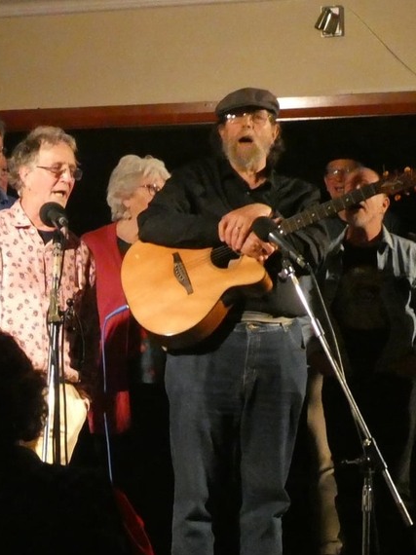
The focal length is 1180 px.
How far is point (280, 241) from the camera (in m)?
3.383
